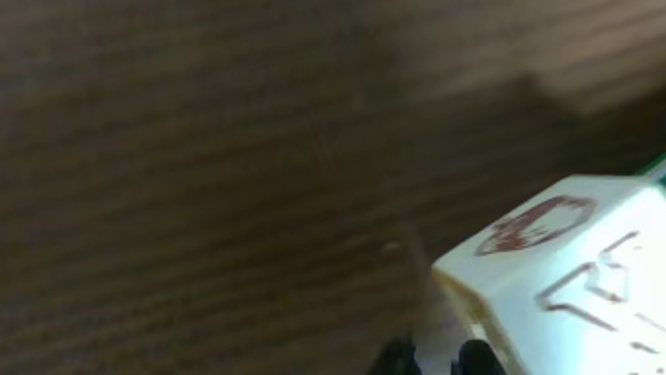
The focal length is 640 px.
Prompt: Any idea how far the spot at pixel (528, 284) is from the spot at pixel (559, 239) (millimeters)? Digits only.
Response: 8

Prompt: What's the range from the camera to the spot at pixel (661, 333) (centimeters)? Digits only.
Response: 8.4

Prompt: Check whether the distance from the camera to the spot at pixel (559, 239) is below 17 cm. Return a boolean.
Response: true

